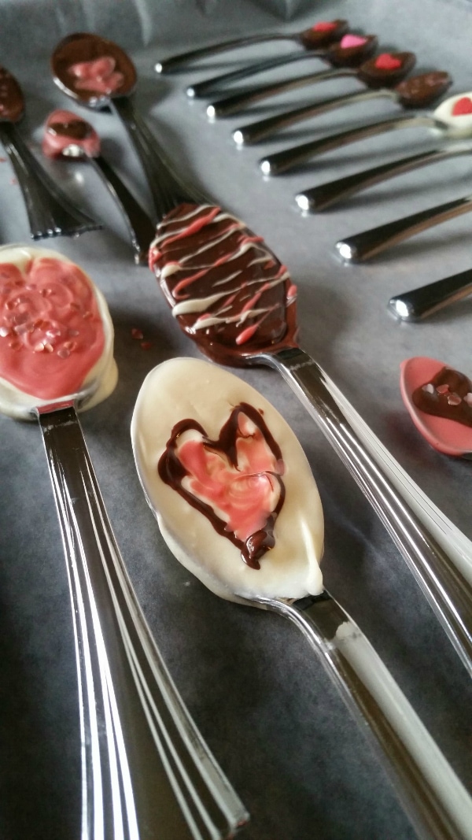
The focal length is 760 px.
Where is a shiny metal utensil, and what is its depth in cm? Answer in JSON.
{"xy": [348, 99], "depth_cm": 35.5}
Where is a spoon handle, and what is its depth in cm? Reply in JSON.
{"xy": [337, 141], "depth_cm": 33.2}
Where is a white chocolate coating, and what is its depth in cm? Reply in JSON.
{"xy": [191, 525], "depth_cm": 20.3}
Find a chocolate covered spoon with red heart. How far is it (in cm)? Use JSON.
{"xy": [300, 38], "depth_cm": 39.4}
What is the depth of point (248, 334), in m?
0.248
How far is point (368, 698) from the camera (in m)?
0.174
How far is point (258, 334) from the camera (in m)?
0.249
